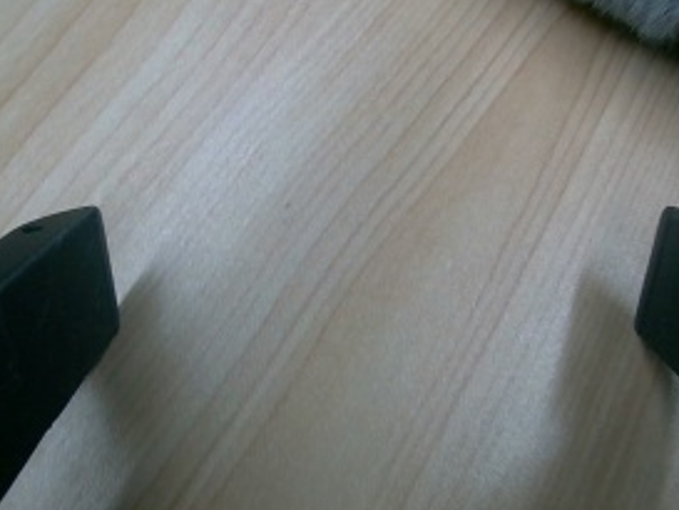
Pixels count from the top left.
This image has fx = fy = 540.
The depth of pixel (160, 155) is 108 millimetres.
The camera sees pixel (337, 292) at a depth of 98 millimetres.
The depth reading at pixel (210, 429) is 90 millimetres.
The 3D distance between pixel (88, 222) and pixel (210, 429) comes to 39 millimetres.
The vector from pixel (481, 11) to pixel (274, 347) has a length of 88 millimetres.
